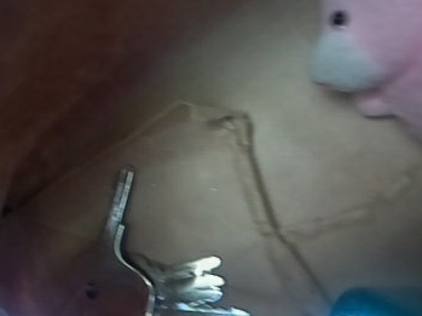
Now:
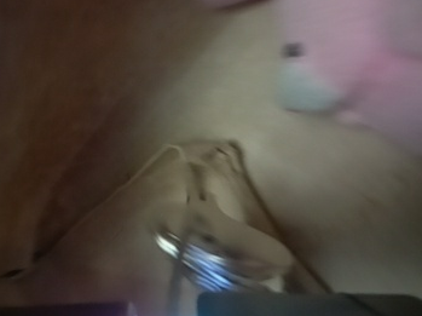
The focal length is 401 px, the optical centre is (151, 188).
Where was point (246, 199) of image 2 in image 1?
[246, 177]
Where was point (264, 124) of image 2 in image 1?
[279, 101]
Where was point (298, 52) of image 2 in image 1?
[343, 21]
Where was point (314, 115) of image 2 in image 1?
[333, 100]
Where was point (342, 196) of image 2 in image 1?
[348, 188]
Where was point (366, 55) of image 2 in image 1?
[417, 28]
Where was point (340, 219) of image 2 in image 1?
[342, 211]
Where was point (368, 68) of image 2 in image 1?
[415, 43]
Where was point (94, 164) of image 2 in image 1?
[89, 118]
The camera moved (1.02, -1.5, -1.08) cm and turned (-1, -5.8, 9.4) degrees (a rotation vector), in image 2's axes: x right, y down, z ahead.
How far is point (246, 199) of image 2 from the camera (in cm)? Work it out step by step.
Match in image 1: (246, 177)
Lens distortion: small
With the camera's turn undone = (246, 177) rotated by (1, 5.8, -9.4) degrees = (286, 150)
Disparity in y = 150 - 199 = -49 px
Pixels from centre = 150 - 188 = -38 px
Depth = (focal length * move down - pixels from centre * move ahead) / disparity = (401 * (-1.5) - (-38) * (-1.08)) / (-49) = (-601.5 - 41.04) / (-49) = -642.54 / (-49) = 13.1 cm
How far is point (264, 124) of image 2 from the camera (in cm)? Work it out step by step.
Match in image 1: (279, 101)
Lens distortion: small
With the camera's turn undone = (279, 101) rotated by (1, 5.8, -9.4) degrees = (308, 66)
Disparity in y = 66 - 124 = -58 px
Pixels from centre = 66 - 188 = -122 px
Depth = (focal length * move down - pixels from centre * move ahead) / disparity = (401 * (-1.5) - (-122) * (-1.08)) / (-58) = (-601.5 - 131.76) / (-58) = -733.26 / (-58) = 12.6 cm
